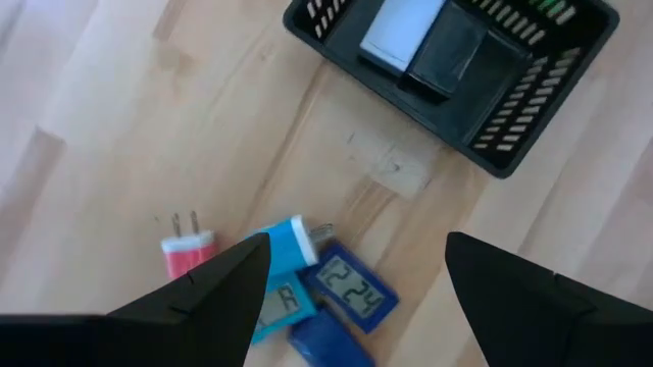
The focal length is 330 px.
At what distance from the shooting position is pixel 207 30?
0.765ft

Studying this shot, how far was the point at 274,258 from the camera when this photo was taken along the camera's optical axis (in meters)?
0.21

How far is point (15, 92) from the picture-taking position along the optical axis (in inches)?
9.23

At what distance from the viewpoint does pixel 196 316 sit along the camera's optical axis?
0.197 feet

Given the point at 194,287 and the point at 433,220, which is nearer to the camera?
the point at 194,287

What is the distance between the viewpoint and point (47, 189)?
23.8 centimetres

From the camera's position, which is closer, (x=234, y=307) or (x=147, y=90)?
(x=234, y=307)

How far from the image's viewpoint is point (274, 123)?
23.7 cm

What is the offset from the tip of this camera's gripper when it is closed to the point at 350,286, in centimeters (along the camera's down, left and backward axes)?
(5.1, -0.4, -12.0)

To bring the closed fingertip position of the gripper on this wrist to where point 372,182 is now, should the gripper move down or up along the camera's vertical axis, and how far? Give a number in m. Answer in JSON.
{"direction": "up", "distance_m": 0.022}

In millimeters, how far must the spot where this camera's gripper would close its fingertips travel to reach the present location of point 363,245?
135

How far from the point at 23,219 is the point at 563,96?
36.7 cm

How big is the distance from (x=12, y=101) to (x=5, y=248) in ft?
0.35

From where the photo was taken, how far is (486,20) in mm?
229

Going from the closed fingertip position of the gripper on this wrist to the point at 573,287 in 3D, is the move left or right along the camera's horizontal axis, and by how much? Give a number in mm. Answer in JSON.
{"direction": "right", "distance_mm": 40}

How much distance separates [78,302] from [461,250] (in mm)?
277

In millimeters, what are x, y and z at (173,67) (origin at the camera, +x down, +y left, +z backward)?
(-85, 111, -234)

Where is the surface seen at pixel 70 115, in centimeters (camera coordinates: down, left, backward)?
(-5.1, 18.6, -23.6)

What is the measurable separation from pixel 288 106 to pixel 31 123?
0.610ft

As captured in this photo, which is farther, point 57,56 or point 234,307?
point 57,56

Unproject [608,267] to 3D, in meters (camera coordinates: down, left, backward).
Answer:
(0.060, -0.207, -0.242)

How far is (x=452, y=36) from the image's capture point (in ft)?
0.72

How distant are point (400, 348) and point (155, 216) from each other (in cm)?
20.5

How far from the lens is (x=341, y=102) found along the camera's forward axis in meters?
0.24

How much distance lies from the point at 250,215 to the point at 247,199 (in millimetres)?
12
